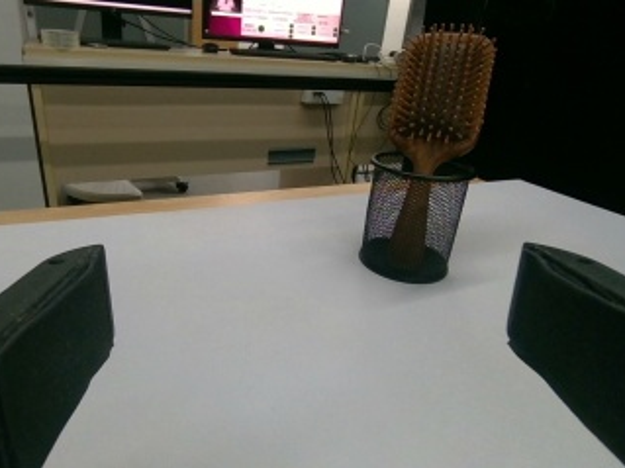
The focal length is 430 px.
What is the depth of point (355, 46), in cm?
261.1
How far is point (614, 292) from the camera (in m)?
0.069
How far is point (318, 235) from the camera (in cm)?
45.0
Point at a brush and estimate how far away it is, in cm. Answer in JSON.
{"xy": [445, 63], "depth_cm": 37.6}
